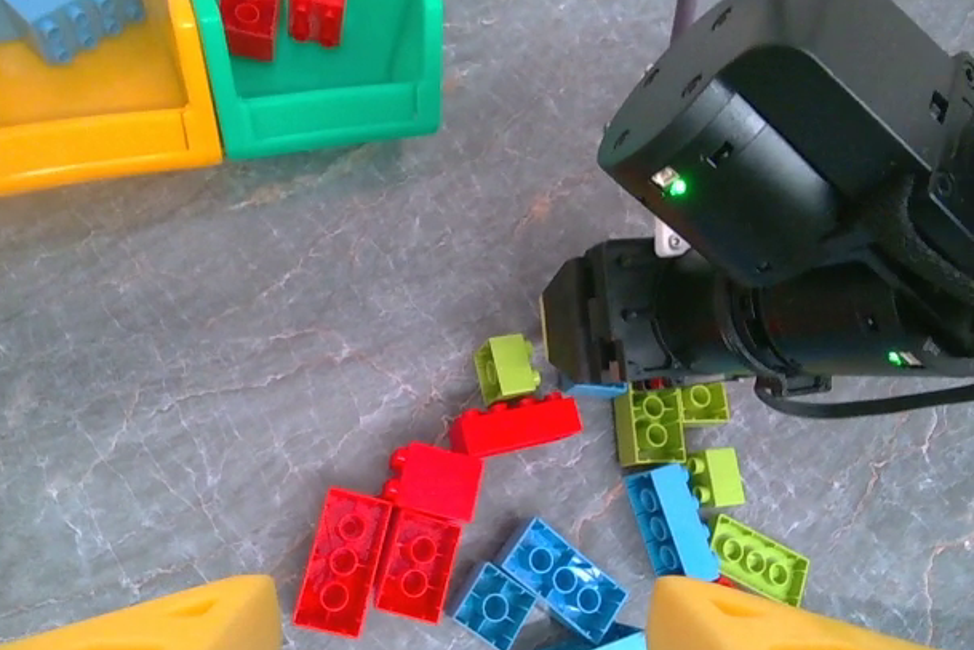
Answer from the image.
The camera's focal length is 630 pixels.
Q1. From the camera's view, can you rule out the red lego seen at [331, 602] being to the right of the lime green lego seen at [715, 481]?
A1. Yes.

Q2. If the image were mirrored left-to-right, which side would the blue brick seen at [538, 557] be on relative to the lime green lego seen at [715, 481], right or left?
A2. Right.

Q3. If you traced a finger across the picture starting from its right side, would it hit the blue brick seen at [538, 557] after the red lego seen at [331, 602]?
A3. No.

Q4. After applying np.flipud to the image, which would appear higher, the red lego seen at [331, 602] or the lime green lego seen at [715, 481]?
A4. The red lego.

